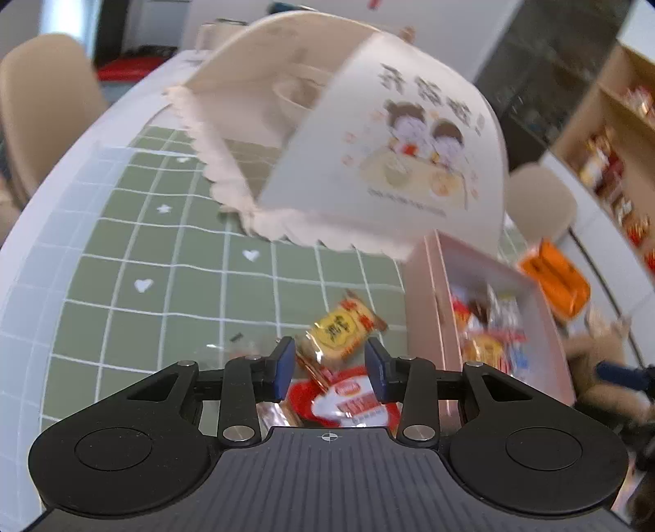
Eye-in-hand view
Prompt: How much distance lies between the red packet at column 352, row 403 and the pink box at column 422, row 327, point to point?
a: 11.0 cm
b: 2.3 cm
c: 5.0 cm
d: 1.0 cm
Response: a

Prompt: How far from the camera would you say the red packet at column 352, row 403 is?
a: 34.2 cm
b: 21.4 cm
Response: b

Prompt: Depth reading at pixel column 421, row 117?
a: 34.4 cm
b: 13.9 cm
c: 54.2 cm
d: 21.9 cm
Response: a

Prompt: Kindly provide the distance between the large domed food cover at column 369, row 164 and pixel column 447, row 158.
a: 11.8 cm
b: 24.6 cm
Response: a

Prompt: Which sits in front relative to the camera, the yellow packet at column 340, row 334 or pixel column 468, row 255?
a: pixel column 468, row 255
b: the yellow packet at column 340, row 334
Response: b

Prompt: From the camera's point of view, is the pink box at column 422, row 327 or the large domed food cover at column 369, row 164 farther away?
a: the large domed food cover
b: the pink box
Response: a

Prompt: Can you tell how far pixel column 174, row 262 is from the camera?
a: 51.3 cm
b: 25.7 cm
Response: b

